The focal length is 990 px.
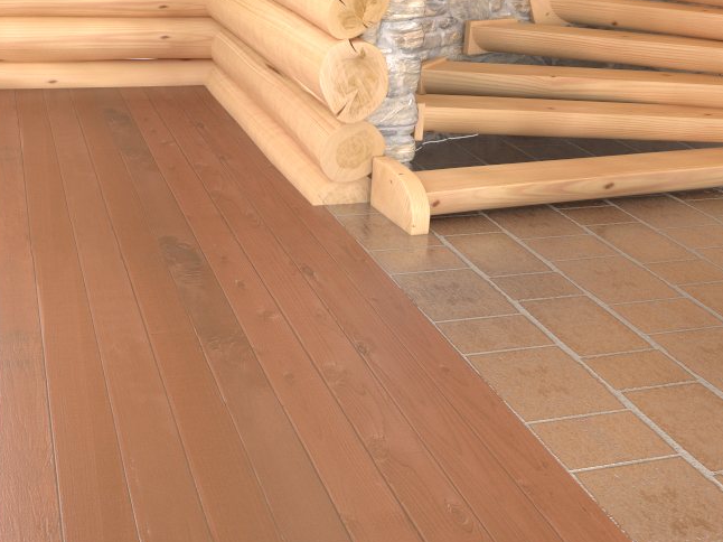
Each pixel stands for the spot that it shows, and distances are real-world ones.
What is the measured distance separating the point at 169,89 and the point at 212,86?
35 cm

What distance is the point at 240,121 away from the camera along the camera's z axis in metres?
6.87

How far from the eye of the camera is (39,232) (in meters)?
4.81

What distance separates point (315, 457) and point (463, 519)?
20.8 inches

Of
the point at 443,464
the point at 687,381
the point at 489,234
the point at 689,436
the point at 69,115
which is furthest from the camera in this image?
the point at 69,115

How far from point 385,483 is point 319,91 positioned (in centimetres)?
266

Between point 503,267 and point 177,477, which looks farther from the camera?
point 503,267

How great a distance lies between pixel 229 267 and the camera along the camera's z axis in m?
4.53

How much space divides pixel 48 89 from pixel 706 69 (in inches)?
187

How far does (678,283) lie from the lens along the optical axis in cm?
462

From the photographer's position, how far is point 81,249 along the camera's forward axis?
4633 millimetres

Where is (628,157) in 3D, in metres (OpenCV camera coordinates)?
(1.57, -0.67, 5.88)

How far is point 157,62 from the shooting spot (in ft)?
26.1

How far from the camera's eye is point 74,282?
14.0 ft

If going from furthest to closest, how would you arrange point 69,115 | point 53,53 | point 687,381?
point 53,53 → point 69,115 → point 687,381

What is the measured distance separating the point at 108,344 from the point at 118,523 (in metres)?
1.13

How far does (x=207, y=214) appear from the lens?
5.17 meters

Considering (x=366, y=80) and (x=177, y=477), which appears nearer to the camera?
(x=177, y=477)

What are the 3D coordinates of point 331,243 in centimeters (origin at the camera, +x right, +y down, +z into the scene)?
(-15, -13, 487)

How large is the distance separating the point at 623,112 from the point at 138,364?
3523mm

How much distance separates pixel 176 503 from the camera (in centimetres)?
285

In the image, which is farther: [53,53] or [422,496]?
[53,53]

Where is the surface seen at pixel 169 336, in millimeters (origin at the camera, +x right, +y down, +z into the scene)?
(-747, 255, 3846)
